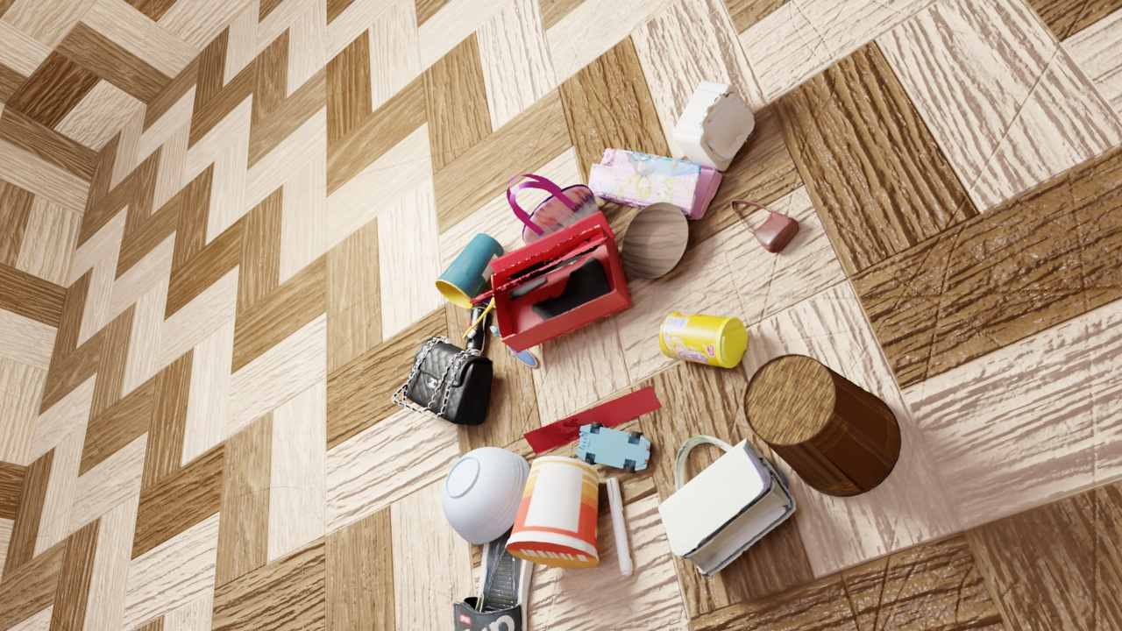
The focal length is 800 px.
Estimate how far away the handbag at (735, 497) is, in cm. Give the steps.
Edge pixels: (671, 551), (776, 469)
True span ≈ 16.6 cm
Span in the image = sqrt((776 - 671)^2 + (551 - 469)^2) = 133 px
Distance = focal length * true span / span in the image = 800 * 16.6 / 133 = 99.8 cm
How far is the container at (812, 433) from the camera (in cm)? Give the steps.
Edge pixels: (750, 378), (890, 472)
True span ≈ 18.7 cm
Span in the image = sqrt((890 - 750)^2 + (472 - 378)^2) = 169 px
Distance = focal length * true span / span in the image = 800 * 18.7 / 169 = 88.5 cm
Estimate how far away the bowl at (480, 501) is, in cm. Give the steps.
Edge pixels: (484, 447), (484, 544)
True span ≈ 14.4 cm
Span in the image = 544 - 447 = 97 px
Distance = focal length * true span / span in the image = 800 * 14.4 / 97 = 118.8 cm
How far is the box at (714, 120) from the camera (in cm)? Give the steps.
Edge pixels: (731, 86), (689, 159)
True span ≈ 12.4 cm
Span in the image = sqrt((731 - 689)^2 + (159 - 86)^2) = 84 px
Distance = focal length * true span / span in the image = 800 * 12.4 / 84 = 118.1 cm
